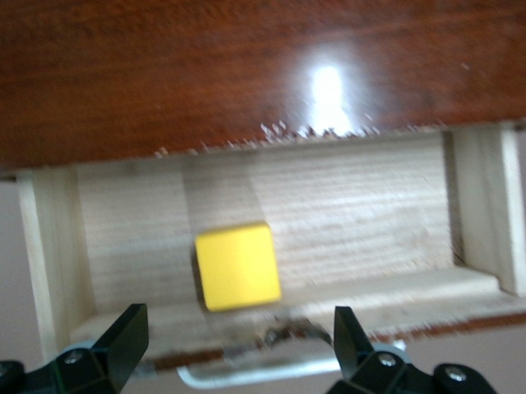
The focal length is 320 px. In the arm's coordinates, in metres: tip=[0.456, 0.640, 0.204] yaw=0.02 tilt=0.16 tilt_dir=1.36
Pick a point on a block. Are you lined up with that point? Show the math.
Block: pixel (236, 256)
Spot straight below the gripper: (245, 292)
Offset right in the picture ≈ -0.006 m
Offset up in the picture ≈ 0.023 m
Picture right, in the arm's axes = (cos(yaw), sin(yaw)) = (cos(0.02), sin(0.02)) = (1.000, 0.020)
Picture up, in the arm's axes = (-sin(yaw), cos(yaw)) = (-0.020, 1.000)
Move = offset right × picture right + offset up × picture up = -0.006 × (1.000, 0.020) + 0.023 × (-0.020, 1.000) = (-0.006, 0.023) m
Goal = tip + move = (0.456, 0.640) + (-0.006, 0.023) = (0.450, 0.663) m
Distance to move = √((-0.006)² + 0.023²) = 0.024 m
Lined up (within 0.02 m)? 0.024 ≥ 0.02, so no
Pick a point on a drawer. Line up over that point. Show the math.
Drawer: pixel (399, 227)
Spot straight below the gripper: (245, 292)
Offset right in the picture ≈ 0.125 m
Offset up in the picture ≈ 0.038 m
Picture right, in the arm's axes = (cos(yaw), sin(yaw)) = (cos(0.02), sin(0.02)) = (1.000, 0.020)
Picture up, in the arm's axes = (-sin(yaw), cos(yaw)) = (-0.020, 1.000)
Move = offset right × picture right + offset up × picture up = 0.125 × (1.000, 0.020) + 0.038 × (-0.020, 1.000) = (0.124, 0.041) m
Goal = tip + move = (0.456, 0.640) + (0.124, 0.041) = (0.580, 0.681) m
Distance to move = √(0.124² + 0.041²) = 0.131 m
Lined up before the move (within 0.02 m)? 0.131 ≥ 0.02, so no
